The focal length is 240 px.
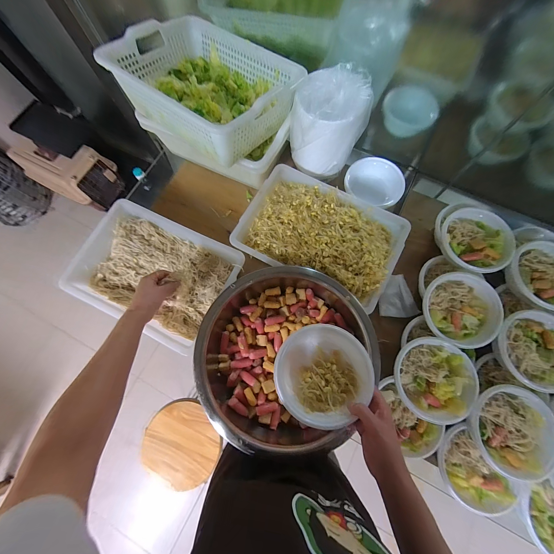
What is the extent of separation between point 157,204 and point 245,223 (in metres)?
0.363

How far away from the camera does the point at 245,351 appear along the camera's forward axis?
1.840ft

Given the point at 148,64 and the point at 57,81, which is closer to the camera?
the point at 148,64

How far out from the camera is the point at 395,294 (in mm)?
667

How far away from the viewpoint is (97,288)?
639mm

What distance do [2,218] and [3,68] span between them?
102.1 centimetres

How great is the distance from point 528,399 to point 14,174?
2.739 m

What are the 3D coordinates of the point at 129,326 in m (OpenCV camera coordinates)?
(-0.257, 0.086, 0.419)

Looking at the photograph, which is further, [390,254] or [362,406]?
[390,254]

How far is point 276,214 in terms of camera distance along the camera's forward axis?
0.656m

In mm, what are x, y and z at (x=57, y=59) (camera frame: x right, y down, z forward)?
(-1087, -1079, 1191)

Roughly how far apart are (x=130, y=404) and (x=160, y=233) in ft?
3.498

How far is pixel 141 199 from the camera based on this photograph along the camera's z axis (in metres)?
1.576

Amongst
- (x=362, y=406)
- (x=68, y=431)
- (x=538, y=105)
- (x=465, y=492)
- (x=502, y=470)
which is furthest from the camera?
(x=538, y=105)

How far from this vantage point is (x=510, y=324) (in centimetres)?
52.5

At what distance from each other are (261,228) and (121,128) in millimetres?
1469

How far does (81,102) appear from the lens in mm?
1334

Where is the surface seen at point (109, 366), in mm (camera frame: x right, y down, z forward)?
(-258, 139, 370)

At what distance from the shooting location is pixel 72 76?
49.36 inches

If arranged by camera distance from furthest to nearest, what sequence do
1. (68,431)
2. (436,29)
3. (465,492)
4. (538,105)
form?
1. (436,29)
2. (538,105)
3. (465,492)
4. (68,431)

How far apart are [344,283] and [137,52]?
80.6cm

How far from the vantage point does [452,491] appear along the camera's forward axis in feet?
1.663

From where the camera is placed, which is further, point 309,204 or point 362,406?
point 309,204
